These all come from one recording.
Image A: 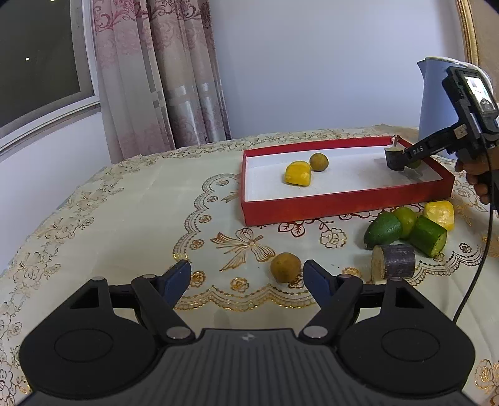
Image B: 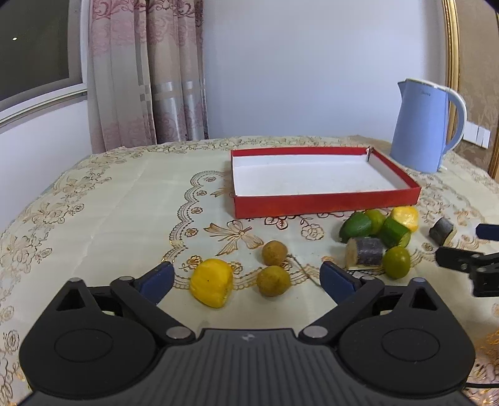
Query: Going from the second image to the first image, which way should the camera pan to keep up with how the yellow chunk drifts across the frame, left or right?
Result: Right
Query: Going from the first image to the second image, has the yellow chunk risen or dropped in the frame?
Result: Dropped
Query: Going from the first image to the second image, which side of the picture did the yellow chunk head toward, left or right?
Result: Left
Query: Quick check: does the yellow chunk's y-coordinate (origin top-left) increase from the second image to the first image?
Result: No
